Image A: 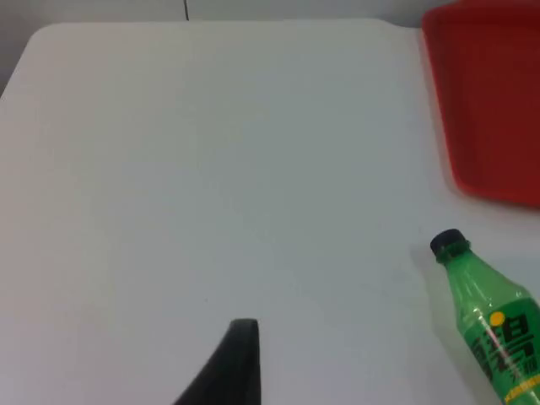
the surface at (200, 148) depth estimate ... 56.0 cm
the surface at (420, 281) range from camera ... 45.5 cm
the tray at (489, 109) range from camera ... 60.4 cm
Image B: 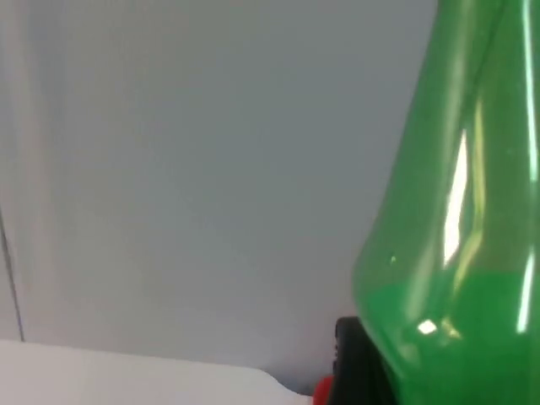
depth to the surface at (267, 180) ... 44.4 cm
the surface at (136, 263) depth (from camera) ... 49.5 cm
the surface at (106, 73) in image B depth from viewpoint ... 39.8 cm
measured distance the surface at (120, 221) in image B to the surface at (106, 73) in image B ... 13.5 cm
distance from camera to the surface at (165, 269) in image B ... 49.9 cm
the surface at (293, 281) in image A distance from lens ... 45.4 cm
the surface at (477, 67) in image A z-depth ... 65.5 cm
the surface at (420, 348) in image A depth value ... 41.4 cm
